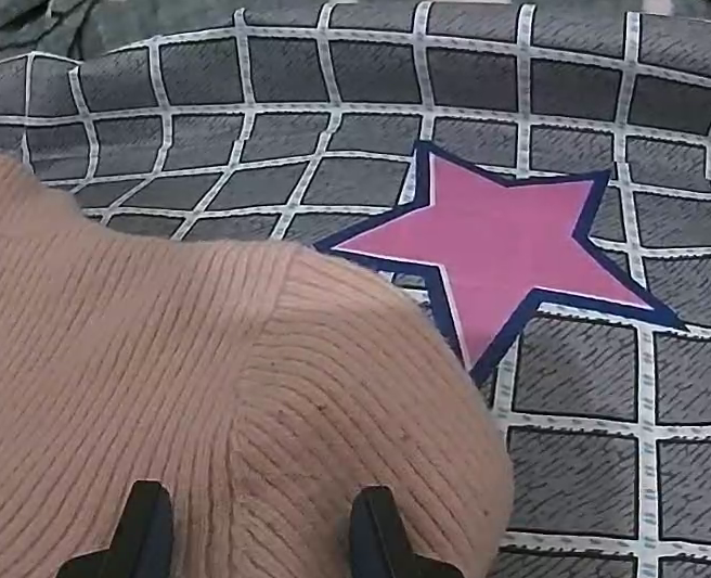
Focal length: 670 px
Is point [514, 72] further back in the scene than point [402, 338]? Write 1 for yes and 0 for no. 1
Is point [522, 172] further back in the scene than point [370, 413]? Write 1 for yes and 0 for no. 1
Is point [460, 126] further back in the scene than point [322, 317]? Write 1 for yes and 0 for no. 1
